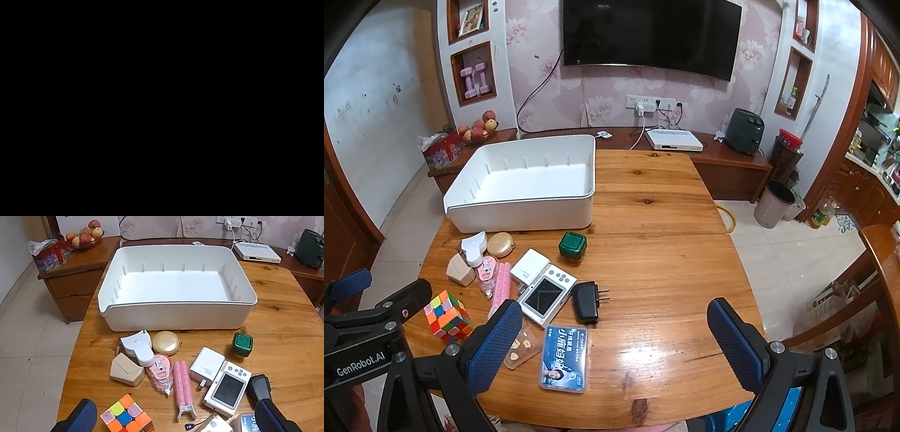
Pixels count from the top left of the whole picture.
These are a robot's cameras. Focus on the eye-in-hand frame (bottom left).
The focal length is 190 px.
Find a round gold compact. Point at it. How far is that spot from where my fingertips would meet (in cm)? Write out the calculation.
Where the fingertips would meet: pixel (173, 395), depth ≈ 13.1 cm
Round gold compact: pixel (167, 342), depth ≈ 35.6 cm
Ahead = object depth − fingertip depth = 35.6 − 13.1 = 22.5 cm
Right of the fingertips ≈ -1.2 cm
Down from the fingertips ≈ -4.2 cm
Total distance = √(ahead² + right² + down²) = √(22.5² + (-1.2)² + (-4.2)²) = 22.9 cm
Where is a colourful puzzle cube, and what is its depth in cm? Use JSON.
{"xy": [127, 422], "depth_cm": 23.6}
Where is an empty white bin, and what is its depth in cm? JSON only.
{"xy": [176, 312], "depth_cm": 34.2}
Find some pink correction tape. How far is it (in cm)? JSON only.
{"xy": [161, 376], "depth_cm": 31.6}
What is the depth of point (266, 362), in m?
0.350
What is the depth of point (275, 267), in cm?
57.2
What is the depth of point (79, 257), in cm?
95.3
